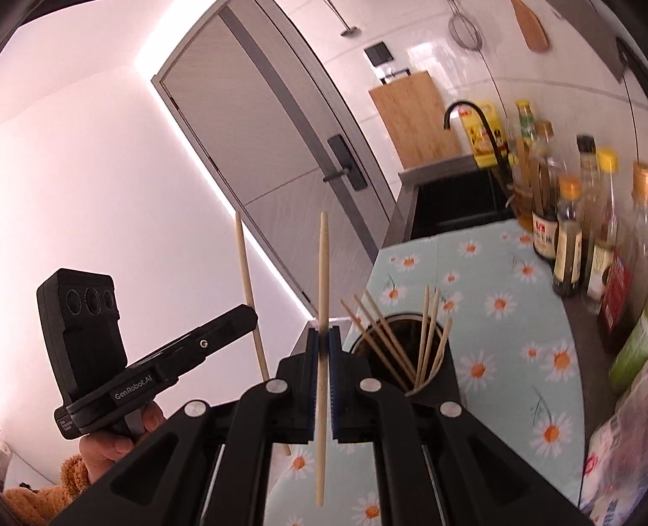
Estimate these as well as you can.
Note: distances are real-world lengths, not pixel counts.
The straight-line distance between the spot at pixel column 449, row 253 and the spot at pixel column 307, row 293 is 1.37 m.
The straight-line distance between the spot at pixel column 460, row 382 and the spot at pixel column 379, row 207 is 1.00 m.
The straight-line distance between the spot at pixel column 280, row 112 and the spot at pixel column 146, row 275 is 1.03 m.
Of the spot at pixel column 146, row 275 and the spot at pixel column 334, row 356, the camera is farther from the spot at pixel column 146, row 275.
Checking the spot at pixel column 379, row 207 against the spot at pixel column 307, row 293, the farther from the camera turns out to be the spot at pixel column 307, row 293.
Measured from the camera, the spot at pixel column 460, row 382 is 0.31 m away.
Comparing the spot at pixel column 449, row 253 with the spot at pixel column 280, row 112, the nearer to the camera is the spot at pixel column 449, row 253.
